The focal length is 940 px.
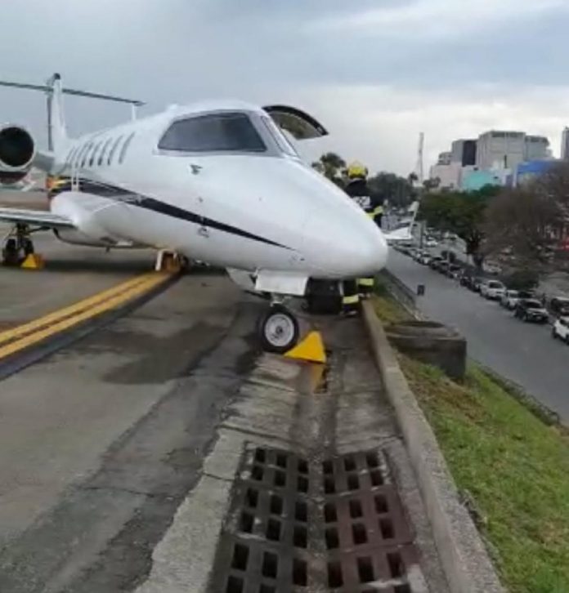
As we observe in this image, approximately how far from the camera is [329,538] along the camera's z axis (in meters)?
5.03

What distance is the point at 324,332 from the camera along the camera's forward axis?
37.7 feet

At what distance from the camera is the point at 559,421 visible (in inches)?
627

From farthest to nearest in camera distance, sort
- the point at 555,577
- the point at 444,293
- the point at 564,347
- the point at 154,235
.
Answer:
1. the point at 444,293
2. the point at 564,347
3. the point at 154,235
4. the point at 555,577

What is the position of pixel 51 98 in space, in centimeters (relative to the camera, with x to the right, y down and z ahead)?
(-645, -550, 2595)

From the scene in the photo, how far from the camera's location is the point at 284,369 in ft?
29.1

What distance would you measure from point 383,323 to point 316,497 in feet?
23.7

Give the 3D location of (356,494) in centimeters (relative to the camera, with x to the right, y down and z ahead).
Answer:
(42, 118, 555)

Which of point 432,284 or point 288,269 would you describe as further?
point 432,284

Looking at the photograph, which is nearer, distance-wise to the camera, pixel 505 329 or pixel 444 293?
pixel 505 329

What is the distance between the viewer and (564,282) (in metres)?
69.5

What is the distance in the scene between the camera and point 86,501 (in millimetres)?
4832

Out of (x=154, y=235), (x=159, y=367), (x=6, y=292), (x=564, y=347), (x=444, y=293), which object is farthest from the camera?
(x=444, y=293)

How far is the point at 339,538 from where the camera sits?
5.00m

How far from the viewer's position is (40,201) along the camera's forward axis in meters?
35.9

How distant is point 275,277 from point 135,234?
3680 mm

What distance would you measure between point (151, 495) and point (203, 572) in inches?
35.1

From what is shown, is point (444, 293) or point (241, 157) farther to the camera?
point (444, 293)

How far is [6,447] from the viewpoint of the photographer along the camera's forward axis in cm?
564

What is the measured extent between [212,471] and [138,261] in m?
15.2

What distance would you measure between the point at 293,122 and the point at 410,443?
7827 mm

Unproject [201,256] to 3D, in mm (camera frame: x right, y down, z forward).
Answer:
(-893, -436, 10078)

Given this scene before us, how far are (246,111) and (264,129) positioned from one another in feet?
1.25
